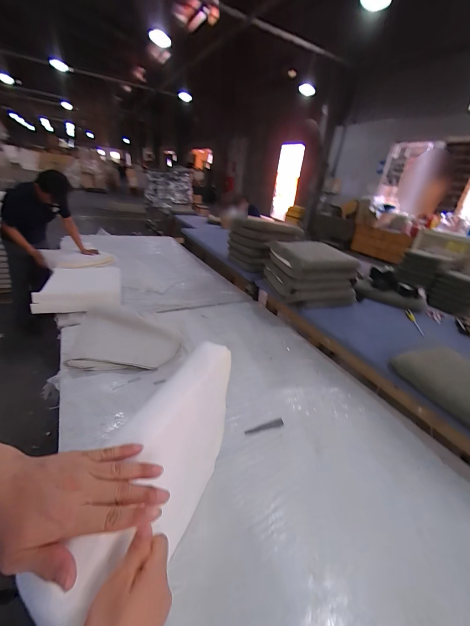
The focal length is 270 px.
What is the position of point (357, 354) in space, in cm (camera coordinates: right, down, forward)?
(59.3, 20.0, 129.0)

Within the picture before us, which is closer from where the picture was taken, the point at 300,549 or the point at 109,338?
the point at 300,549

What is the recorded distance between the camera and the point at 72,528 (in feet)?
0.872

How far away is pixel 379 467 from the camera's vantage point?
852 mm

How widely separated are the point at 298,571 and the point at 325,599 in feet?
0.212

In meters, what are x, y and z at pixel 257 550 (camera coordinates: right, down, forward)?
(0.053, 0.568, 0.635)

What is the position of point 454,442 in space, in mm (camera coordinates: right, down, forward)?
(793, 470, 960)

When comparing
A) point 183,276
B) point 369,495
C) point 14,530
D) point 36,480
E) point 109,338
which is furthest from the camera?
point 183,276

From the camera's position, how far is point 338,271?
1480 millimetres

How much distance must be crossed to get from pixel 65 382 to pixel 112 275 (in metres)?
1.077

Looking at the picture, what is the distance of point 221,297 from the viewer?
75.03 inches

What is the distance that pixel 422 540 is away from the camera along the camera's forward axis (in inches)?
27.38

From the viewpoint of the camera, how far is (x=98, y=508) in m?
0.287

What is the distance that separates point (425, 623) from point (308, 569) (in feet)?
0.825

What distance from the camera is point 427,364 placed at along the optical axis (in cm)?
107.7

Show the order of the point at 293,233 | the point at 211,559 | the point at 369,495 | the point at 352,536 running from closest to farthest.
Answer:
the point at 211,559 → the point at 352,536 → the point at 369,495 → the point at 293,233

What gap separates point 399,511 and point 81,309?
5.360ft

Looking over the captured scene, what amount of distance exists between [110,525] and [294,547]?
57.7 cm

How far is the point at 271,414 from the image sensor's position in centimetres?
101.3

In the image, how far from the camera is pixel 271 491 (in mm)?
758

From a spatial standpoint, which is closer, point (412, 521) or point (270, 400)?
point (412, 521)

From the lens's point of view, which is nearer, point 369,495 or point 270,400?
point 369,495

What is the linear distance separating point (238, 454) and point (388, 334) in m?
1.029
